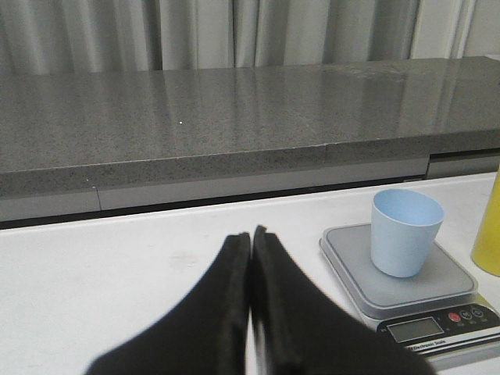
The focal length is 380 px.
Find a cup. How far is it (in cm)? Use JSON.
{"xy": [403, 250], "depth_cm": 42.1}
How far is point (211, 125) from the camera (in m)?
0.725
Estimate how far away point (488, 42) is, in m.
1.327
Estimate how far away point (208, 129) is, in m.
0.709
